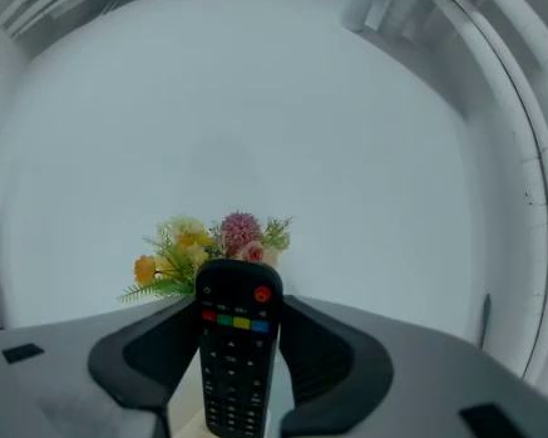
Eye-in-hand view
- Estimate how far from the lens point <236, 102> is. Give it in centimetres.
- Roughly 55.0 cm
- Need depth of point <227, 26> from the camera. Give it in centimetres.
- Roughly 58.0 cm
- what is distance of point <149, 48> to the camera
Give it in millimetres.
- Roughly 550 mm
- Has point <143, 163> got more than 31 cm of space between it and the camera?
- Yes
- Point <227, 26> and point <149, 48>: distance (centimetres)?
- Roughly 38.3 cm
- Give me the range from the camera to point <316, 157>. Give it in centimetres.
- Roughly 55.1 cm
